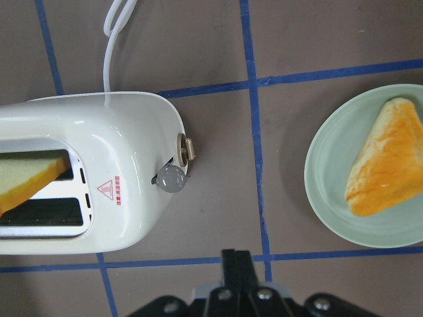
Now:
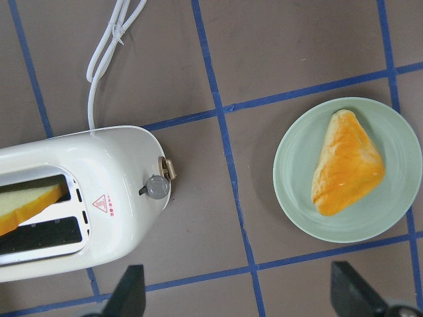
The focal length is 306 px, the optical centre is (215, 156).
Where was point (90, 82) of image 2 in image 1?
[107, 36]
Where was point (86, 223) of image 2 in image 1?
[89, 207]
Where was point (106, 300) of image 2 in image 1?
[110, 269]
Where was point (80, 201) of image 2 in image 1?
[84, 183]
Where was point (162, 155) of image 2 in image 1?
[182, 131]
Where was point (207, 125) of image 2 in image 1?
[235, 98]
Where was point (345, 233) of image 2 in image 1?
[375, 236]
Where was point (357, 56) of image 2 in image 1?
out of view
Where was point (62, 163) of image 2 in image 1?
[66, 138]
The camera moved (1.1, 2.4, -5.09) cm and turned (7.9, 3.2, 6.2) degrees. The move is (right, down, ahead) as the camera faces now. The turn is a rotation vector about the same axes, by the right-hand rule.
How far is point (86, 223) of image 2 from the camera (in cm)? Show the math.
Match in image 1: (89, 207)
Lens distortion: small
With the camera's turn undone = (89, 207) rotated by (-7.9, -3.2, -6.2) degrees = (72, 269)
Shift in y = 269 - 223 = 46 px
Pixels from centre = 269 - 156 = 113 px
Depth = (focal length * move down - pixels from centre * move ahead) / shift = (306 * 2.4 - 113 * (-5.09)) / 46 = (734.4 - (-575.17)) / 46 = 1309.57 / 46 = 28.5 cm
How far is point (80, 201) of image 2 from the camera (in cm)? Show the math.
Match in image 1: (84, 183)
Lens distortion: small
With the camera's turn undone = (84, 183) rotated by (-7.9, -3.2, -6.2) degrees = (66, 243)
Shift in y = 243 - 201 = 42 px
Pixels from centre = 243 - 156 = 87 px
Depth = (focal length * move down - pixels from centre * move ahead) / shift = (306 * 2.4 - 87 * (-5.09)) / 42 = (734.4 - (-442.83)) / 42 = 1177.23 / 42 = 28.0 cm
